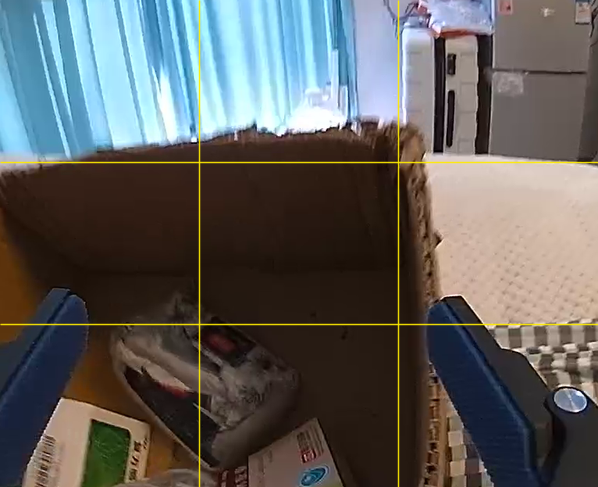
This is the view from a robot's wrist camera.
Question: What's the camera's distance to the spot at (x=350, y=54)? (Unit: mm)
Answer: 1971

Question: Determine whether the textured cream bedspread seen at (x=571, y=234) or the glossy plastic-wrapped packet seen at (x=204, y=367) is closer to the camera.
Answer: glossy plastic-wrapped packet

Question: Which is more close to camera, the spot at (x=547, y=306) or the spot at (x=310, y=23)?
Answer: spot at (x=547, y=306)

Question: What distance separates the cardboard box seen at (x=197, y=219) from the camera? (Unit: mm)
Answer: 287

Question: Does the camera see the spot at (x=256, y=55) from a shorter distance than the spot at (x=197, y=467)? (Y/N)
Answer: N

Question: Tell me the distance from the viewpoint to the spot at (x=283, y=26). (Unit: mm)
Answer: 2021

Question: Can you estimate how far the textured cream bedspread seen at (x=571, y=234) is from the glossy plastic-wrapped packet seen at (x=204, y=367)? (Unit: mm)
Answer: 328

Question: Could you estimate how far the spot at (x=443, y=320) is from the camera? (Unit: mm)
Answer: 112

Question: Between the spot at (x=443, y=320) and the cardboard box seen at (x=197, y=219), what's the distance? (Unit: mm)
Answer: 203

